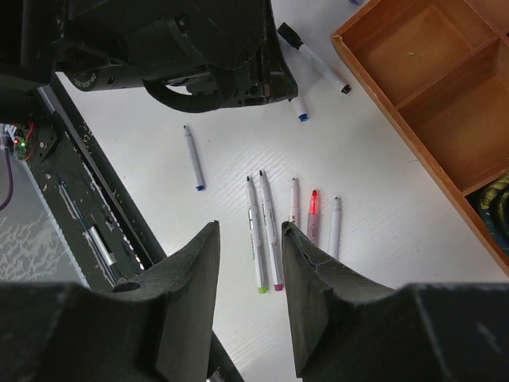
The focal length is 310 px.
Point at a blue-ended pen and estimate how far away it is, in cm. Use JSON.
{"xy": [200, 185], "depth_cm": 38.6}
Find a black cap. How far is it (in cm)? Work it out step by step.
Position in the image: (285, 31)
Edges: (280, 26), (300, 46)
Span in the image = √((300 − 280)² + (46 − 26)²) = 28 px
True span ≈ 3.1 cm
Distance = focal length × true span / span in the image = 310 × 3.1 / 28 = 34.3 cm
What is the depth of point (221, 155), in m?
0.38
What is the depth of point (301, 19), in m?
0.33
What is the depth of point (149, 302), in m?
0.05
